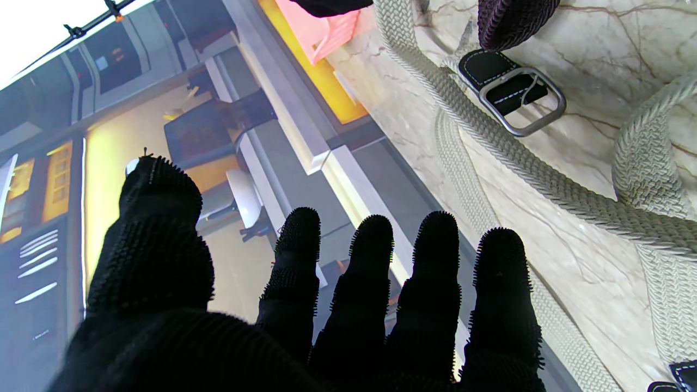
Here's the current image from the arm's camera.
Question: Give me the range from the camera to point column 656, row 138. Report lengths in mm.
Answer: about 146mm

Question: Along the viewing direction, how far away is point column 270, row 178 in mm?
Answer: about 601mm

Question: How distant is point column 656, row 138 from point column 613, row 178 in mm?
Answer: about 31mm

